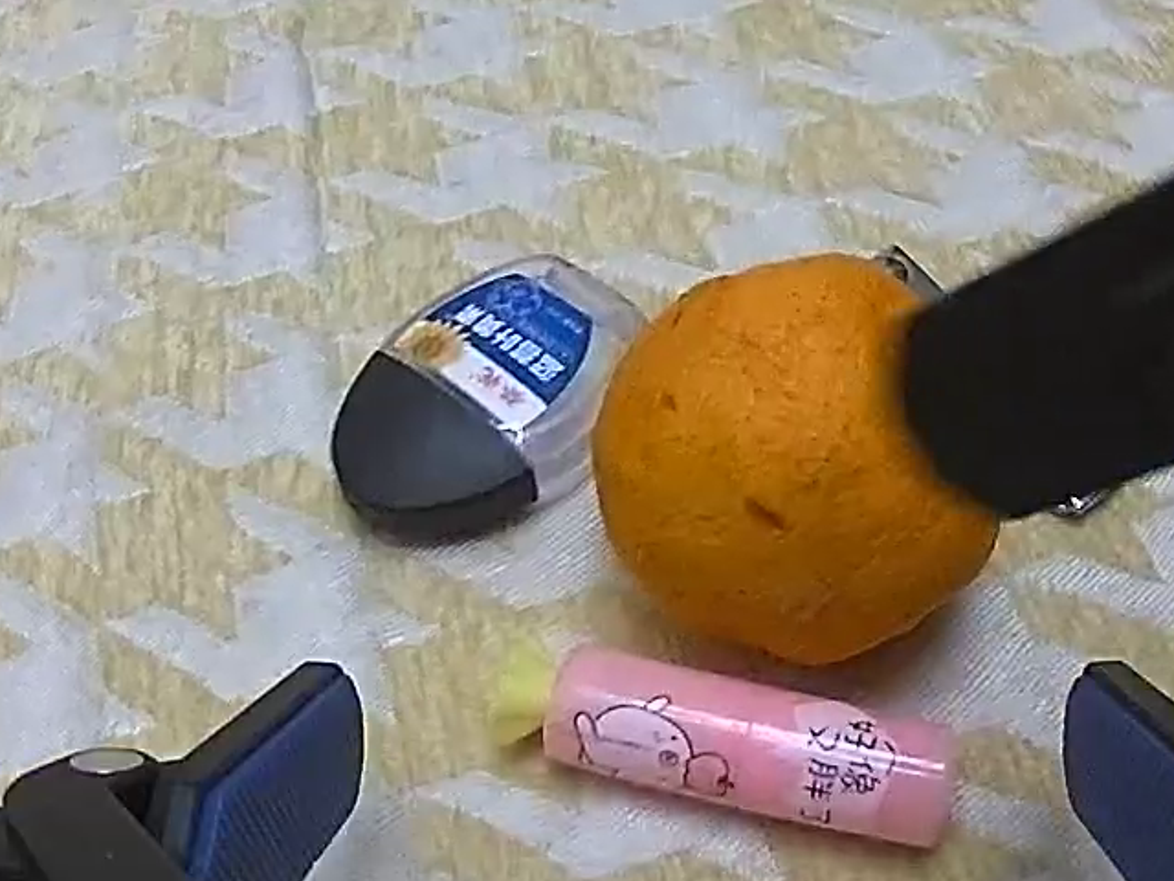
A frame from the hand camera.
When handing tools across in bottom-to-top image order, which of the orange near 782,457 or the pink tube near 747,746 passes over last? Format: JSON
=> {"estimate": "the orange"}
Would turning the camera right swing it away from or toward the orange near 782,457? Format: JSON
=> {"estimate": "toward"}
